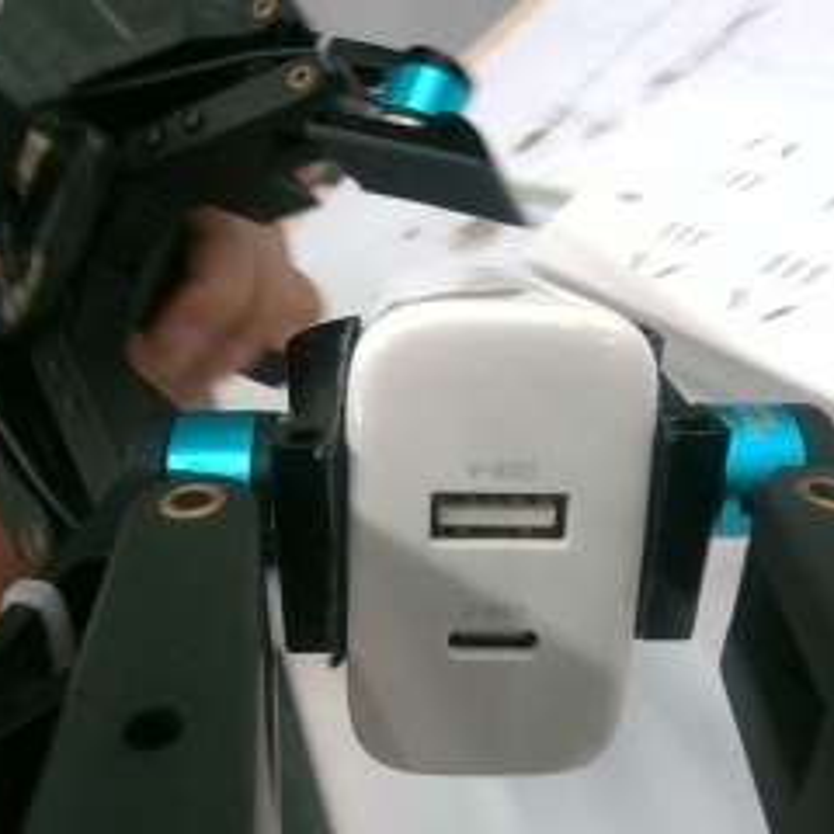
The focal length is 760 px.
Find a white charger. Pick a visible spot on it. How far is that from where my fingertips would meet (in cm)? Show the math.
Where the fingertips would meet: at (465, 460), depth ≈ 11.2 cm
White charger: at (502, 390), depth ≈ 8.4 cm
Forward = object depth − fingertip depth = 8.4 − 11.2 = -2.8 cm
Right of the fingertips ≈ 0.2 cm
Down from the fingertips ≈ -0.9 cm
Total distance = √(forward² + right² + down²) = √((-2.8)² + 0.2² + (-0.9)²) = 2.9 cm
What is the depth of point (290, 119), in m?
0.145
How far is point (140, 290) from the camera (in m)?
0.173
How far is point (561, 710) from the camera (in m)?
0.093
